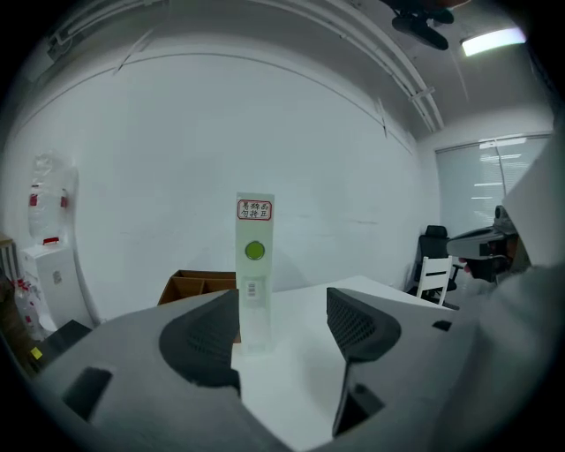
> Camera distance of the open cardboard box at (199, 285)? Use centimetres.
29.3 centimetres
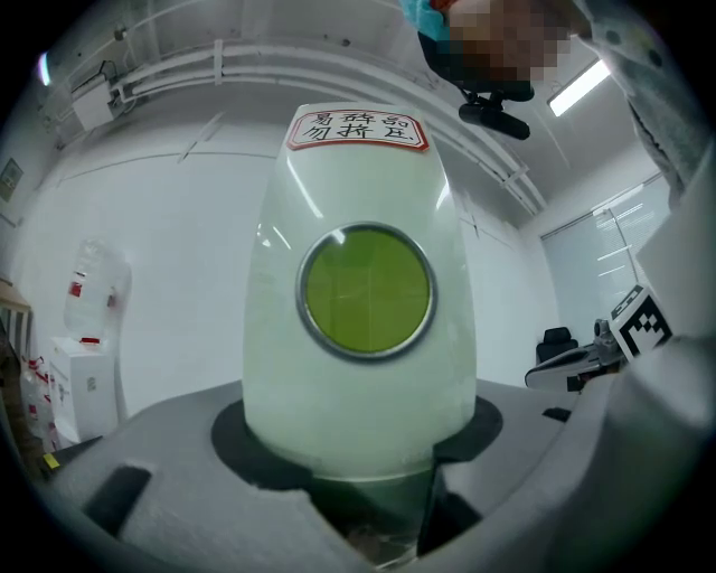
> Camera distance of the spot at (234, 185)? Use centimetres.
70.9 centimetres
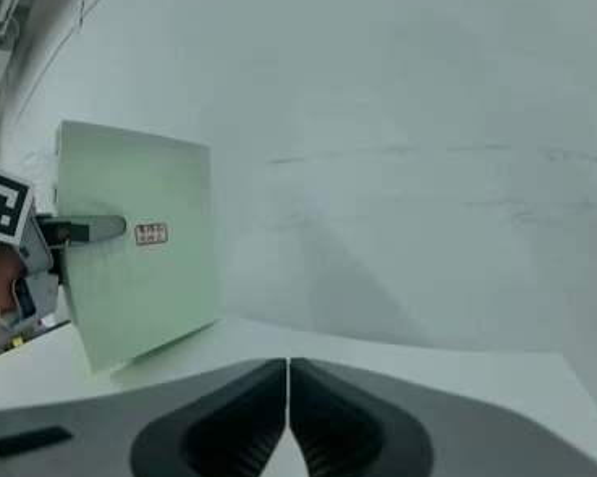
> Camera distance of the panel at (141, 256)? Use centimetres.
30.7 centimetres
